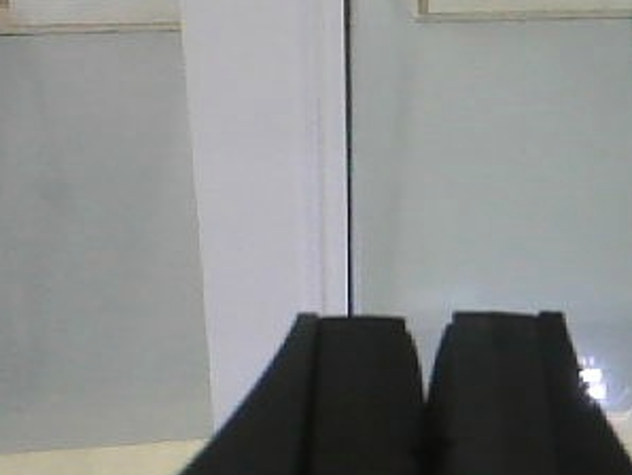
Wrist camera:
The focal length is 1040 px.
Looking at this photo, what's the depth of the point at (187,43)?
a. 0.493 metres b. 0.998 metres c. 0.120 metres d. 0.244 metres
a
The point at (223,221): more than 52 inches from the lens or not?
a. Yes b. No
b
